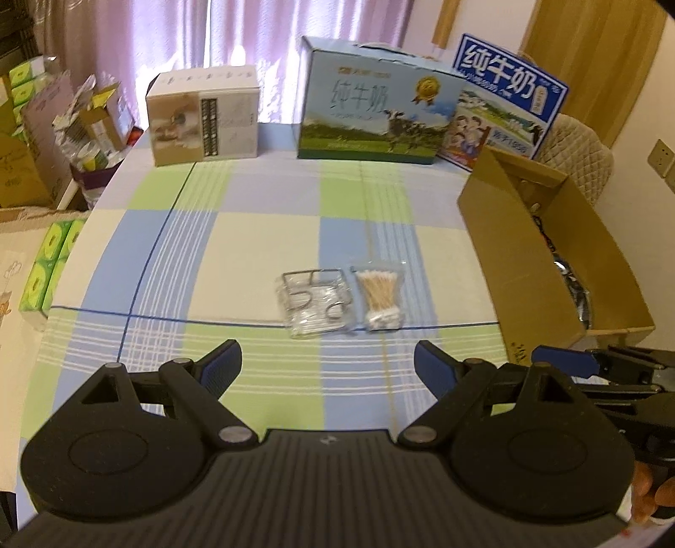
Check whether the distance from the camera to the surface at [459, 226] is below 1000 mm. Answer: yes
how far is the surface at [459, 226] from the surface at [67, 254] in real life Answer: Straight line: 801 mm.
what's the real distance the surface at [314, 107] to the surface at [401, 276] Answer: Around 293 mm.
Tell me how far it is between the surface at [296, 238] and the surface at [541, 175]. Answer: Straight line: 445 mm.
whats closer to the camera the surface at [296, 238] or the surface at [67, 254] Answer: The nearer one is the surface at [296, 238].
